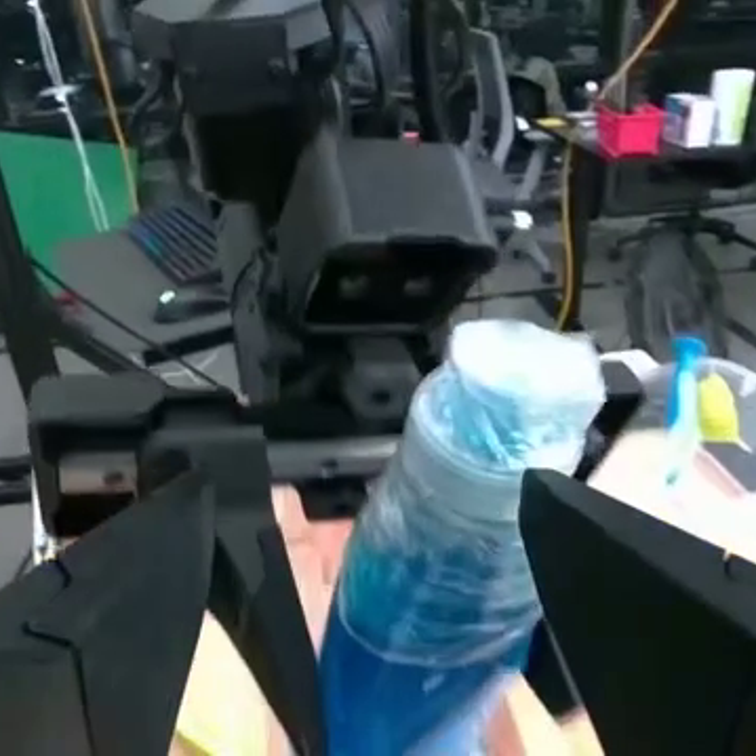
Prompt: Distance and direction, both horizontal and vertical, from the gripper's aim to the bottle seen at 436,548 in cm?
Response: right by 1.2, down by 1.8

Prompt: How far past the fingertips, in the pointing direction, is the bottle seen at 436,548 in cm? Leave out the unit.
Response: 1.1

